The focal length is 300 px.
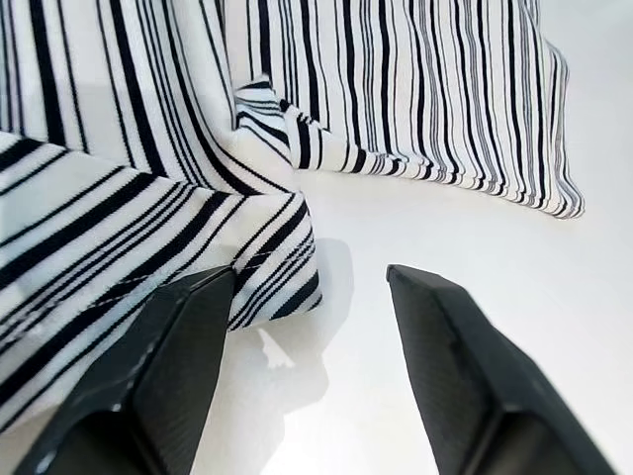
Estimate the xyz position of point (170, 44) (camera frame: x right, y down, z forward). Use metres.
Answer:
(-0.048, -0.071, 0.100)

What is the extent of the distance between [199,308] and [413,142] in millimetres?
159

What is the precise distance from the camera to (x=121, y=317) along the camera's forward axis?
8.6 centimetres

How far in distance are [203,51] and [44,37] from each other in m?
0.046

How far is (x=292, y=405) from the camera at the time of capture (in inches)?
4.60

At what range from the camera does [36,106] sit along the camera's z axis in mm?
78

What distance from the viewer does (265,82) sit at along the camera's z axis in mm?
130

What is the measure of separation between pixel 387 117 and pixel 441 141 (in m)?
0.045

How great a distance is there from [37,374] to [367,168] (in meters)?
0.146

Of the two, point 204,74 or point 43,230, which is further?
point 204,74

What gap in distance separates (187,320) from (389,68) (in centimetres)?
17.3

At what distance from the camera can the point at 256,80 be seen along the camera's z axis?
0.418 ft

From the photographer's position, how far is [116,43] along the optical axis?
0.089m

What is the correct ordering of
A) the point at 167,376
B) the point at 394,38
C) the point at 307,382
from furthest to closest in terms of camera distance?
1. the point at 394,38
2. the point at 307,382
3. the point at 167,376

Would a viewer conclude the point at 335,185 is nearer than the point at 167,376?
No

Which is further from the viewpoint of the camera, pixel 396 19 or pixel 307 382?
pixel 396 19

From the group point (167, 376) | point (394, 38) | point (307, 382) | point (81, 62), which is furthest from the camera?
point (394, 38)

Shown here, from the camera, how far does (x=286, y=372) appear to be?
0.386ft

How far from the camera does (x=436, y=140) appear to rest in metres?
0.188

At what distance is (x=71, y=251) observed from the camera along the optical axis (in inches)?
3.07

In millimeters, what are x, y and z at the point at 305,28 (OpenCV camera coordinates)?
(-5, -109, 143)

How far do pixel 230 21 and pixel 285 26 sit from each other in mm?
29

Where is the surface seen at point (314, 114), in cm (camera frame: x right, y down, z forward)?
(0.0, -6.8, 14.5)
